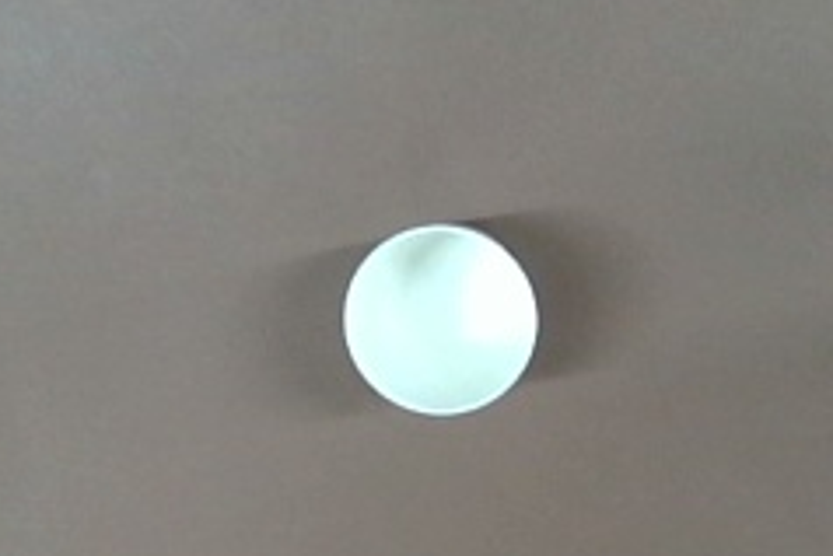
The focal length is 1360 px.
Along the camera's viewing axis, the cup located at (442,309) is 57.0 centimeters out.
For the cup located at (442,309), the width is 7.9 centimeters.
